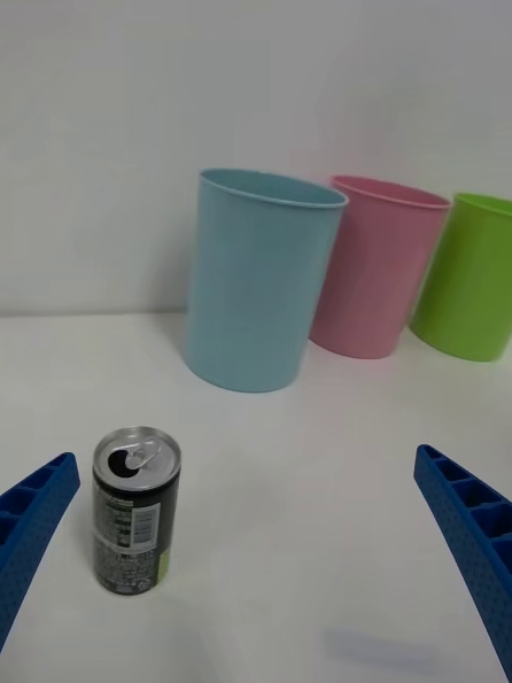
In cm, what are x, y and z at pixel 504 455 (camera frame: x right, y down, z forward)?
(27.1, 12.4, 49.3)

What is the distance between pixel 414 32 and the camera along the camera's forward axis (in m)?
0.588

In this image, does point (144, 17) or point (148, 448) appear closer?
point (148, 448)

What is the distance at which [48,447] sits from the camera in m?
0.402

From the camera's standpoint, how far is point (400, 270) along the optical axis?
578 mm

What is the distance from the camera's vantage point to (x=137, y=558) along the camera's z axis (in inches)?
11.00

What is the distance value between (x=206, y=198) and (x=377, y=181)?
0.331 metres

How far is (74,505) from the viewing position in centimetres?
35.4

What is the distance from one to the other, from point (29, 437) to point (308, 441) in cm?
26.7

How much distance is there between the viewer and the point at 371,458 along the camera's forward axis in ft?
1.498

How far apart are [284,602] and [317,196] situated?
0.421 metres

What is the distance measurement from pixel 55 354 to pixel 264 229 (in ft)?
0.954

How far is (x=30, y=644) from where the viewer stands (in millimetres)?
263

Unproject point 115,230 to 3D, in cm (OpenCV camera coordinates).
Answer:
(-18.2, -14.4, 57.8)

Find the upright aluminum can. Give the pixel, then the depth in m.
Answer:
(136, 510), 0.257 m

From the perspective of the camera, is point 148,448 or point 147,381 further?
point 147,381

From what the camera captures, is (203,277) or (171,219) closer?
(203,277)

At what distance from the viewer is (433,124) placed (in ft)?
2.175
